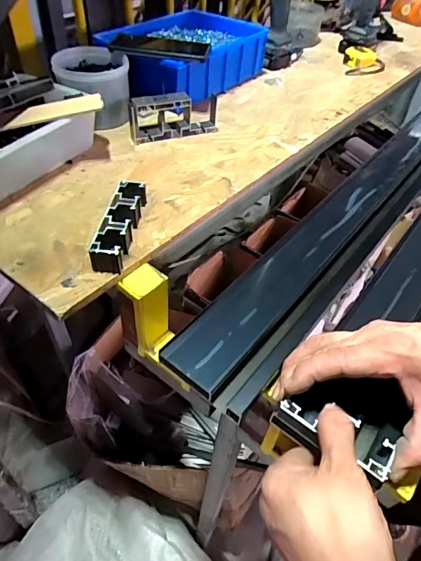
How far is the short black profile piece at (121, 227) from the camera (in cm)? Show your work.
Endpoints: (136, 181), (101, 273)
Actual size: about 11.5 cm
Size in the image = sqrt((136 - 101)^2 + (273 - 181)^2) = 98 px
Focal length: about 400 px
Depth = focal length * actual size / size in the image = 400 * 11.5 / 98 = 46.9 cm
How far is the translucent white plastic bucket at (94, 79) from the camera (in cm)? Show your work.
Endpoints: (95, 46), (95, 130)
Actual size: about 13.9 cm
Size in the image = 130 - 46 = 84 px
Depth = focal length * actual size / size in the image = 400 * 13.9 / 84 = 66.2 cm
